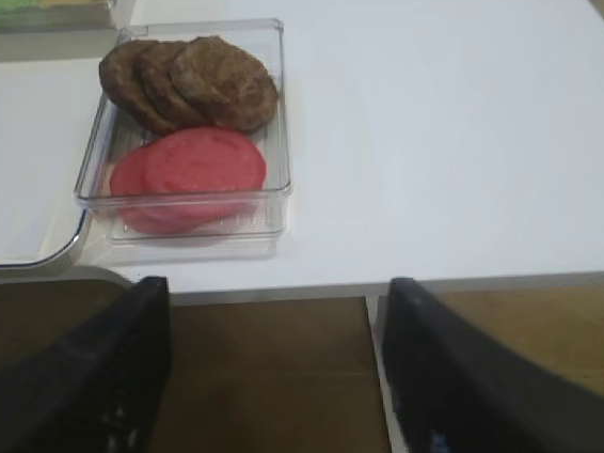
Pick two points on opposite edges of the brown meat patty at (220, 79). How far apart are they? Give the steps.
Physical size ≈ 8.1 cm
Edges: (181, 51), (271, 116)
Size in pixels = √((271 − 181)² + (116 − 51)²) = 111 px
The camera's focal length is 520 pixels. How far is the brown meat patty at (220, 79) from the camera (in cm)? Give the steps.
Distance from the camera = focal length × physical size / size in pixels = 520 × 8.1 / 111 = 37.9 cm
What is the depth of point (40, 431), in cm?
6.1
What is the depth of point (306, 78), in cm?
46.3
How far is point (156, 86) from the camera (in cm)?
37.2
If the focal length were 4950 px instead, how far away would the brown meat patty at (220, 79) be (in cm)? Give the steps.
Distance from the camera = focal length × physical size / size in pixels = 4950 × 8.1 / 111 = 361.2 cm
